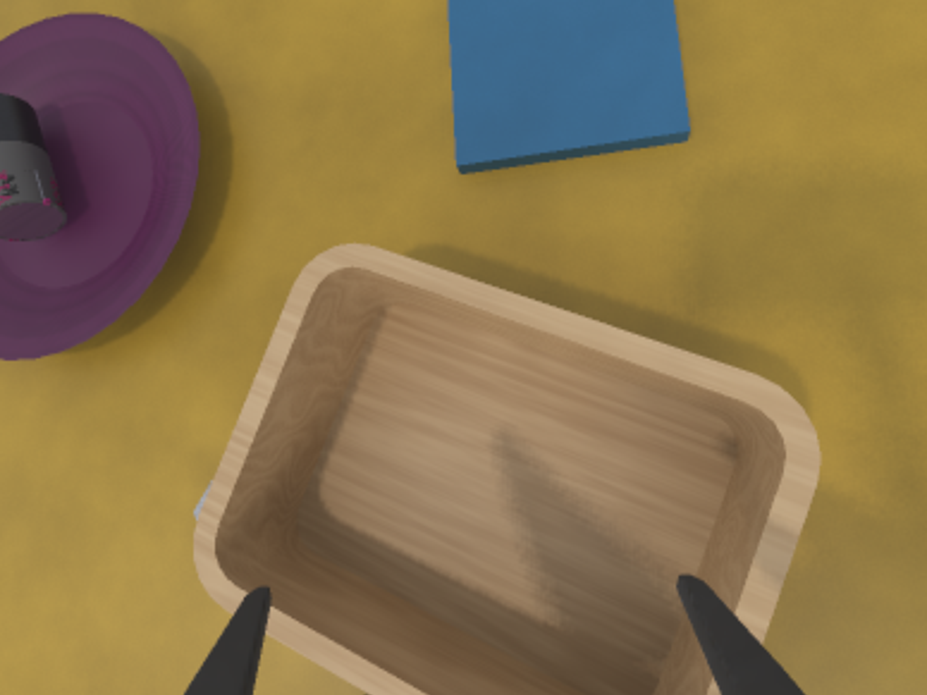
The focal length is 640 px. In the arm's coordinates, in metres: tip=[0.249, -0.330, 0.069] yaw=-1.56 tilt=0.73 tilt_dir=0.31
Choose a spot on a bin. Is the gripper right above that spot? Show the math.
Bin: pixel (510, 524)
Spot straight below the gripper: (532, 514)
Offset right in the image ≈ -0.009 m
Offset up in the image ≈ -0.003 m
Image right, in the arm's axes = (cos(yaw), sin(yaw)) = (cos(-1.56), sin(-1.56)) = (0.011, -1.000)
Image up, in the arm's axes = (-sin(yaw), cos(yaw)) = (1.000, 0.011)
Move = offset right × image right + offset up × image up = -0.009 × (0.011, -1.000) + (-0.003) × (1.000, 0.011) = (-0.003, 0.009) m
Goal = tip + move = (0.249, -0.330) + (-0.003, 0.009) = (0.246, -0.321) m
Length of the move = √((-0.003)² + 0.009²) = 0.009 m
Lined up (within 0.02 m)? 0.009 < 0.02, so yes
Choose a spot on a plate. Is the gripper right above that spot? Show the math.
Plate: pixel (101, 170)
Spot straight below the gripper: (532, 514)
Offset right in the image ≈ -0.196 m
Offset up in the image ≈ 0.162 m
Image right, in the arm's axes = (cos(yaw), sin(yaw)) = (cos(-1.56), sin(-1.56)) = (0.011, -1.000)
Image up, in the arm's axes = (-sin(yaw), cos(yaw)) = (1.000, 0.011)
Move = offset right × image right + offset up × image up = -0.196 × (0.011, -1.000) + 0.162 × (1.000, 0.011) = (0.160, 0.198) m
Goal = tip + move = (0.249, -0.330) + (0.160, 0.198) = (0.409, -0.132) m
Length of the move = √(0.160² + 0.198²) = 0.255 m
Lined up (within 0.02 m)? 0.255 ≥ 0.02, so no
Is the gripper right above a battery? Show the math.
Battery: pixel (10, 168)
Spot straight below the gripper: (532, 514)
Offset right in the image ≈ -0.217 m
Offset up in the image ≈ 0.152 m
Image right, in the arm's axes = (cos(yaw), sin(yaw)) = (cos(-1.56), sin(-1.56)) = (0.011, -1.000)
Image up, in the arm's axes = (-sin(yaw), cos(yaw)) = (1.000, 0.011)
Move = offset right × image right + offset up × image up = -0.217 × (0.011, -1.000) + 0.152 × (1.000, 0.011) = (0.150, 0.219) m
Goal = tip + move = (0.249, -0.330) + (0.150, 0.219) = (0.399, -0.111) m
Length of the move = √(0.150² + 0.219²) = 0.265 m
Lined up (within 0.02 m)? 0.265 ≥ 0.02, so no
